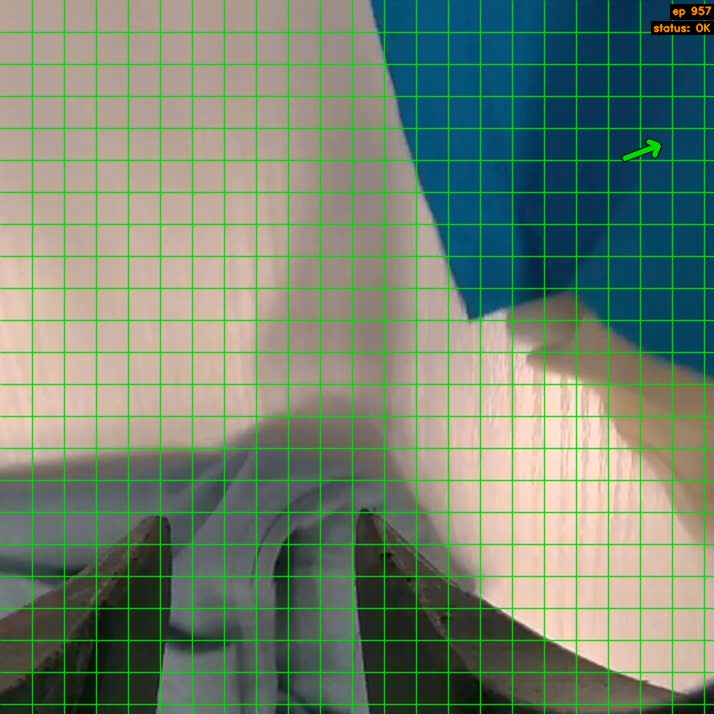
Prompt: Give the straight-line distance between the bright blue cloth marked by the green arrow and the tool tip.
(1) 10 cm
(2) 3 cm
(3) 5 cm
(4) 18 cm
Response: (1) 10 cm

